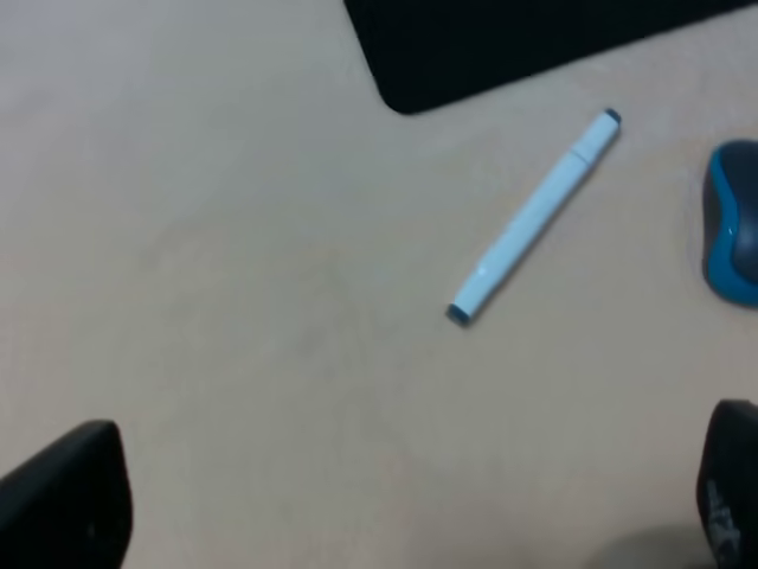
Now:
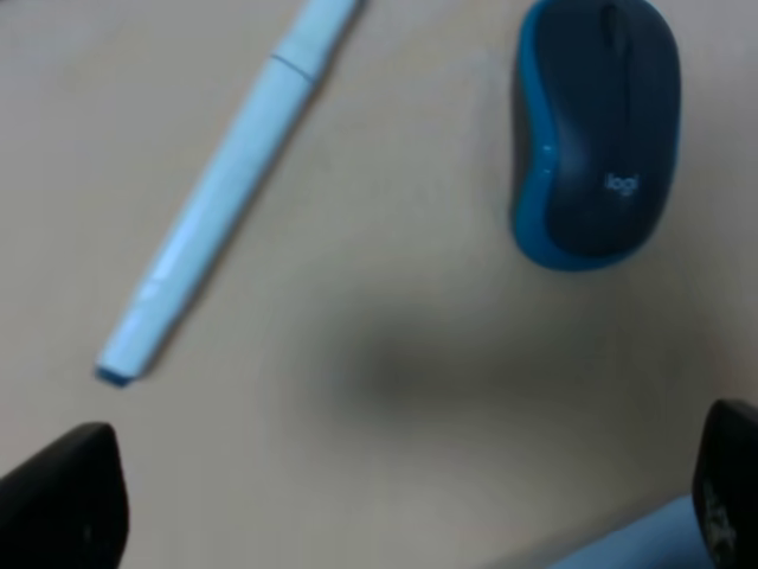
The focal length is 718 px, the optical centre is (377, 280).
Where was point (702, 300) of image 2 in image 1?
out of view
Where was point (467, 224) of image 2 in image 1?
[677, 268]
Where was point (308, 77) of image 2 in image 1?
[587, 164]
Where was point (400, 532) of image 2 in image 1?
[622, 475]
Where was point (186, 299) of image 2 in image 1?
[502, 277]
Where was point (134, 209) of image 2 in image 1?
[475, 225]
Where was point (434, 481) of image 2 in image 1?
[647, 442]
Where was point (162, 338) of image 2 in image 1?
[484, 298]
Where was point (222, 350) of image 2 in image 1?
[514, 318]
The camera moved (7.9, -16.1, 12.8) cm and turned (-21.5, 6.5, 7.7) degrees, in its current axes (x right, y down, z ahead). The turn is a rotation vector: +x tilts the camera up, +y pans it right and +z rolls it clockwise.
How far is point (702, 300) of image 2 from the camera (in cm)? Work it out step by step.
Match in image 1: out of view, so can't triangulate
Depth by eye ≈ 29.5 cm
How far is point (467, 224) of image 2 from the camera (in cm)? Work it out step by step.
Match in image 1: (677, 268)
Lens distortion: small
Corrected for the turn = (677, 268) rotated by (21.5, -6.5, -7.7) degrees = (584, -48)
Disparity in y = -48 − 224 = -272 px
Pixels from centre = -48 − 280 = -328 px
Depth = (focal length × move down − pixels from centre × move ahead) ÷ disparity = (718 × (-16.1) − (-328) × 12.8) ÷ (-272) = (-11559.8 − (-4198.4)) ÷ (-272) = -7361.4 ÷ (-272) = 27.1 cm
